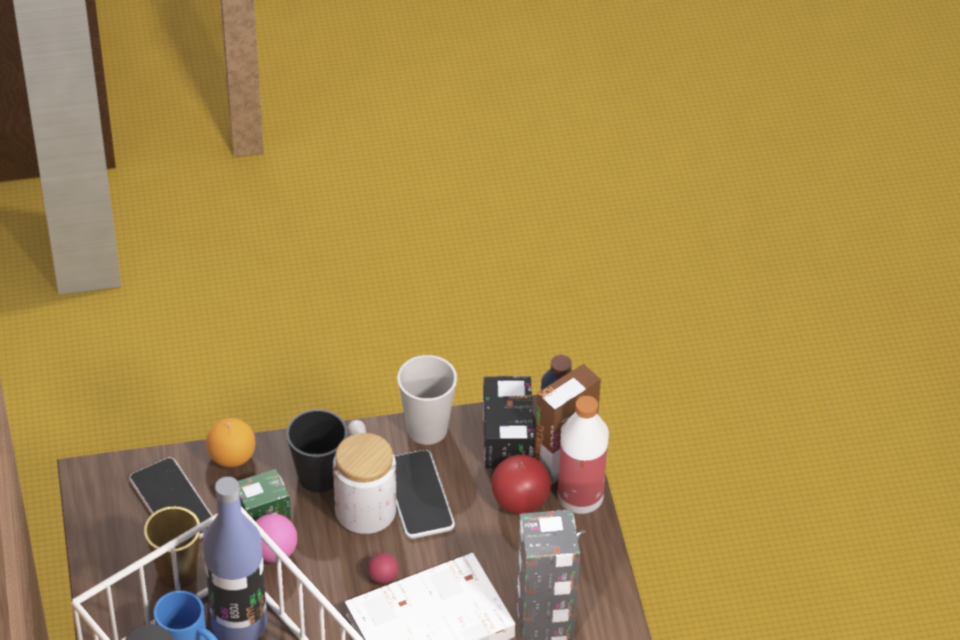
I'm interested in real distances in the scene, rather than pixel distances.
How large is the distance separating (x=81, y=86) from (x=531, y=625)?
5.700 feet

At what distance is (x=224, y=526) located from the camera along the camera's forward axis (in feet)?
11.261

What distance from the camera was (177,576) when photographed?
3.568m

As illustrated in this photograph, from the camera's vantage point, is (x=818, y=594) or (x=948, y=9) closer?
(x=818, y=594)

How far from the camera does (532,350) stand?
5193 millimetres

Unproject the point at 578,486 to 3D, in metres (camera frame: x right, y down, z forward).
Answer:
(0.137, 0.232, 3.705)

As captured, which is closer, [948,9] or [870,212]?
[870,212]

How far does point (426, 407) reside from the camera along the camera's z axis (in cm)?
375.0

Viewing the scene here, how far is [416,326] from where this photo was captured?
523.0cm

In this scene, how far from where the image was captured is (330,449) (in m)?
3.783

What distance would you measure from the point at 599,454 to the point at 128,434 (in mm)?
1608

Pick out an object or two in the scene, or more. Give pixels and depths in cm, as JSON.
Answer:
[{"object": "ball", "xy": [383, 568], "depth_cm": 363.5}]

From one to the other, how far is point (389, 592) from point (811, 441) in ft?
5.334

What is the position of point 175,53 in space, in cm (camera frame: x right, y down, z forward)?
(-65.7, -57.5, 573.9)

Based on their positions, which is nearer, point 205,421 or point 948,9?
point 205,421

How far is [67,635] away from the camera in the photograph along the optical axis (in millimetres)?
4732

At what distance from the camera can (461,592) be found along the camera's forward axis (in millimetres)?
3621

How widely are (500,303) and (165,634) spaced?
1.922 metres
